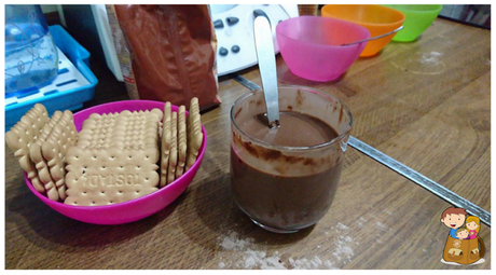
- the metal spoon at pixel 266,65 camera distance: 301 millimeters.
- larger camera distance the orange plastic bowl at pixel 368,21 or the blue plastic crate: The orange plastic bowl.
- which nearer the brown paper bag at pixel 167,52 vs the pink plastic bowl at pixel 136,204: The pink plastic bowl.
- sensor-to-point at 4,176 distance: 353 millimeters.
- the point at 217,223 z-depth: 320 millimeters.
- distance from the metal spoon at pixel 266,65 to the pink plastic bowl at pixel 136,204: 135 millimeters.
- depth reading for the point at 69,166: 303 millimeters.
- range to the point at 478,202: 340 millimeters.
